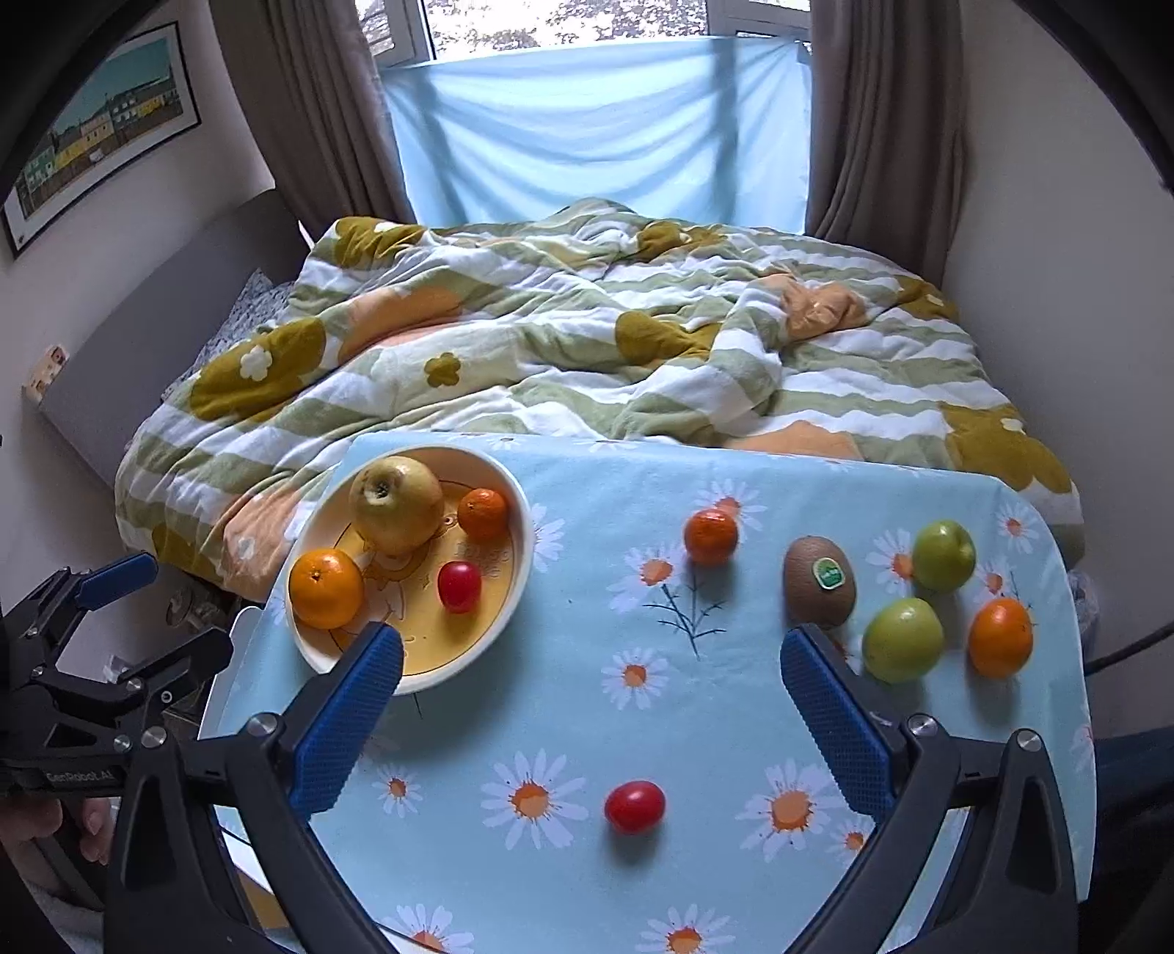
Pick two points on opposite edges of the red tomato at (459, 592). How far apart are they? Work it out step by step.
Actual size ≈ 3.4 cm
Edges: (459, 561), (459, 613)
Size in the image = 613 - 561 = 52 px
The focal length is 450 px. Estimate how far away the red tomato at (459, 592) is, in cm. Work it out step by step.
Depth = focal length × actual size / size in the image = 450 × 3.4 / 52 = 29.4 cm
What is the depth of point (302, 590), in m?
0.259
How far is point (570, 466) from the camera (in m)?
0.365
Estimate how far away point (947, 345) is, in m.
0.638
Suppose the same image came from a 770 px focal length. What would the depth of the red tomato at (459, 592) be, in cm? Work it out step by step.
Depth = focal length × actual size / size in the image = 770 × 3.4 / 52 = 50.3 cm
